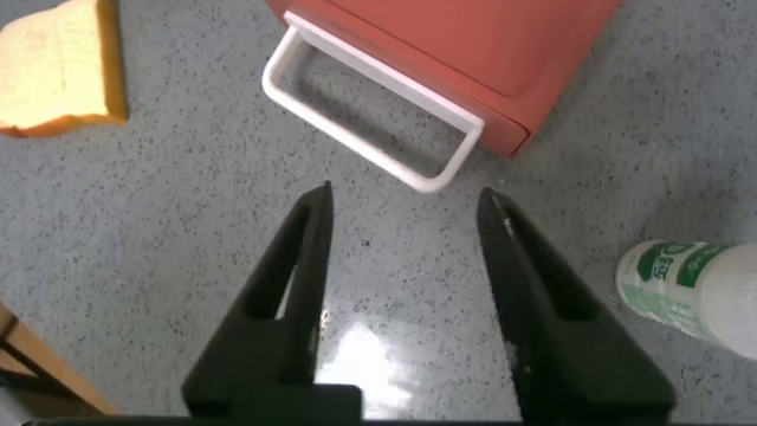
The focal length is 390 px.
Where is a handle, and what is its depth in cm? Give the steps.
Position in the image: (303, 33)
Edges: (273, 53), (462, 162)
Span in pixels = √((462 - 273)² + (162 - 53)²) = 218 px
Physical span ≈ 14.8 cm
Depth = focal length · physical span / span in pixels = 390 · 14.8 / 218 = 26.5 cm
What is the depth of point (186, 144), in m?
0.321
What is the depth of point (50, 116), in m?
0.321
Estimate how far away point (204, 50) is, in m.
0.322
